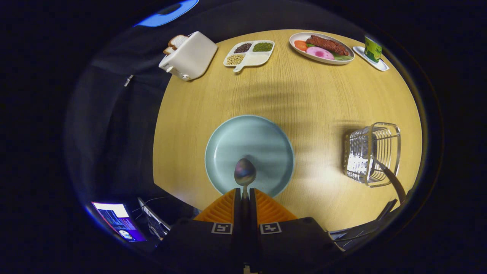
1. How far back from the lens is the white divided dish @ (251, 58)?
30.1 centimetres
